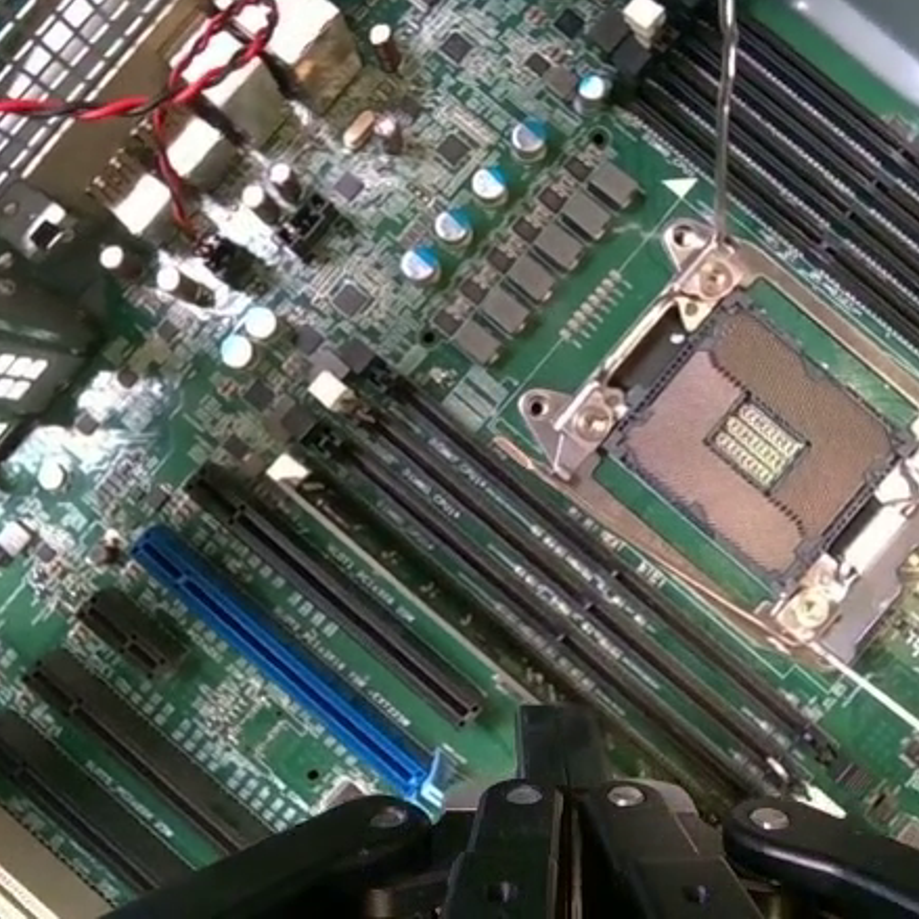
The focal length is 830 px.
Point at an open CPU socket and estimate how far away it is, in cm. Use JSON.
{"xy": [779, 449], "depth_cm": 20.5}
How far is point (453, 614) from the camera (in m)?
0.205
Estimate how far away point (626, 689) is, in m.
0.200
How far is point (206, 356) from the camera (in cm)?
21.0
